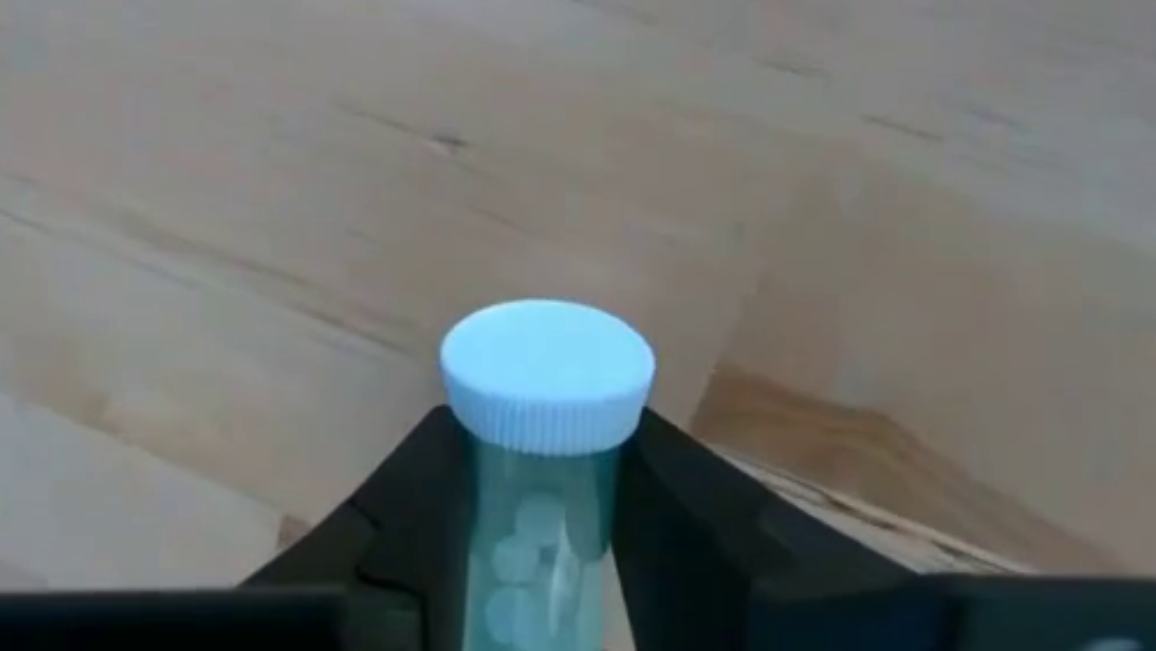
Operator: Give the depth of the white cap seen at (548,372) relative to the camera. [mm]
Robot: 91mm
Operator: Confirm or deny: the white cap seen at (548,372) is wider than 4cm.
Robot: No
